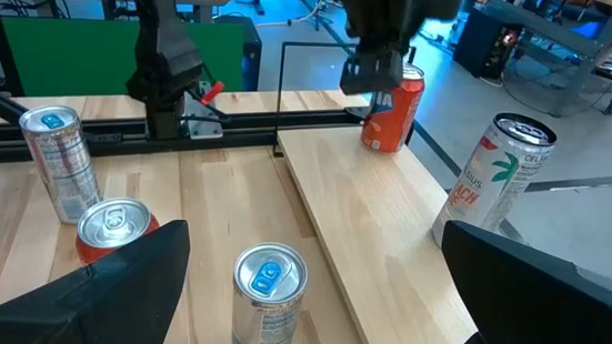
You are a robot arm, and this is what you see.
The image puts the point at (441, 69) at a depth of three hundred thirty-three centimetres.
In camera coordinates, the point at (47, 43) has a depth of one hundred twenty-two centimetres.
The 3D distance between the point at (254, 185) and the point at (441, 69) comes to three hundred twenty-four centimetres.
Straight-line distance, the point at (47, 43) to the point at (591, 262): two hundred forty-three centimetres.
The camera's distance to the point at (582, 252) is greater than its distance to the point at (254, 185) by one hundred twenty-two centimetres.
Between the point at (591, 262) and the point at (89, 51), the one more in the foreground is the point at (89, 51).
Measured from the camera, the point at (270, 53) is three hundred five centimetres away.
